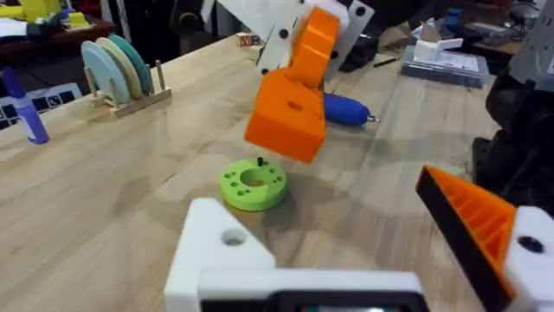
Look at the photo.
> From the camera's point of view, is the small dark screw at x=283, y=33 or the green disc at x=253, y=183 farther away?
The green disc, by depth.
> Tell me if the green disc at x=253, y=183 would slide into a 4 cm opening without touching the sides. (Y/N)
N
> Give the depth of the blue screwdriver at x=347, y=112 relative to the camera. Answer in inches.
The camera is 21.6 in from the blue screwdriver at x=347, y=112.
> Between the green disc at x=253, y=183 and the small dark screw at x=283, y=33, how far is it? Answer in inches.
Around 8.4 in, point to point.
